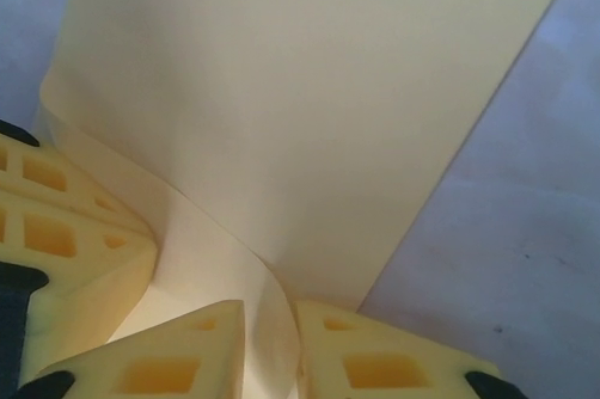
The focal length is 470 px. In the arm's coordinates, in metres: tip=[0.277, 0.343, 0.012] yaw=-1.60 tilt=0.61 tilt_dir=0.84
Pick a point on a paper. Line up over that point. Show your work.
Paper: pixel (294, 29)
Where the gripper would land: (276, 318)
Offset right in the image ≈ 0.005 m
Offset up in the image ≈ 0.057 m
Image right, in the arm's axes = (cos(yaw), sin(yaw)) = (cos(-1.60), sin(-1.60)) = (-0.029, -1.000)
Image up, in the arm's axes = (-sin(yaw), cos(yaw)) = (1.000, -0.029)
Move = offset right × image right + offset up × image up = 0.005 × (-0.029, -1.000) + 0.057 × (1.000, -0.029) = (0.057, -0.007) m
Target = tip + move = (0.277, 0.343) + (0.057, -0.007) = (0.334, 0.336) m
Distance to move = √(0.057² + (-0.007)²) = 0.057 m
Lined up already (within 0.02 m)? 0.057 ≥ 0.02, so no
